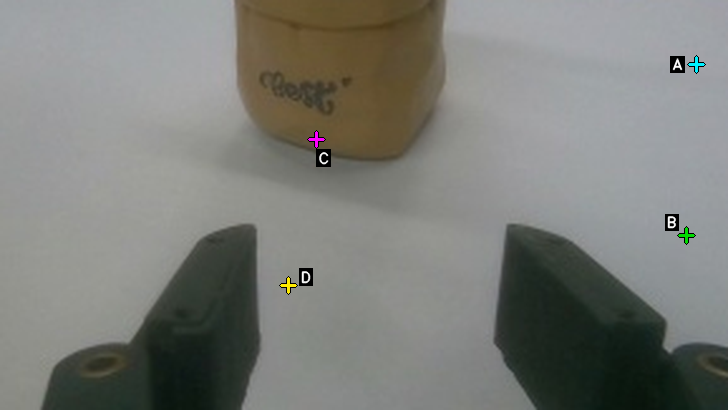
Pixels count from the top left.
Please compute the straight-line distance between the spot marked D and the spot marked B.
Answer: Roughly 13.4 centimetres.
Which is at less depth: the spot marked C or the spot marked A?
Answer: The spot marked C.
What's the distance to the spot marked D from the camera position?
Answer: Roughly 18.1 centimetres.
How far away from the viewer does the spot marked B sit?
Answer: Roughly 18.8 centimetres.
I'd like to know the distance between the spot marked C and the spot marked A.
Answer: Roughly 17.9 centimetres.
